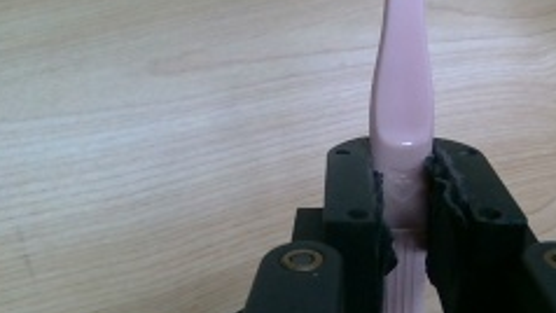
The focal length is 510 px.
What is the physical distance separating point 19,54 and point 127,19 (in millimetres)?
38

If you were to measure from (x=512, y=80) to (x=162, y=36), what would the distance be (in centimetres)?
14.6

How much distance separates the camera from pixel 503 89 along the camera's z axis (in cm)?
21.1

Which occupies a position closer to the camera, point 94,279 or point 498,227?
point 498,227

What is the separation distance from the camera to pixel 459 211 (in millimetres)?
80

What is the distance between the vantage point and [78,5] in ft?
0.647

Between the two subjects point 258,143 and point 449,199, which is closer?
point 449,199

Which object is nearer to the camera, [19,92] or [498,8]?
[19,92]

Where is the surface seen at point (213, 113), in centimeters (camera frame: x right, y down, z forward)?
(-2.3, -1.6, 19.7)

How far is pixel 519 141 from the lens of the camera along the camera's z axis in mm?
208

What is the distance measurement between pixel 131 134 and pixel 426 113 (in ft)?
0.404

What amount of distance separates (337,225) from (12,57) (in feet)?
0.520

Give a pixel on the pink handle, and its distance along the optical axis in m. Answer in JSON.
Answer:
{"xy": [400, 115], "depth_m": 0.100}

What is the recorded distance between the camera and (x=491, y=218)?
3.00 inches

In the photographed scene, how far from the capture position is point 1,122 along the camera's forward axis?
0.188 m

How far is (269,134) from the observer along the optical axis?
19.8cm

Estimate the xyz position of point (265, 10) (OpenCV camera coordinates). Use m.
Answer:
(-0.004, -0.057, 0.205)

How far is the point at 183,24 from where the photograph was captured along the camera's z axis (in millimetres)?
201
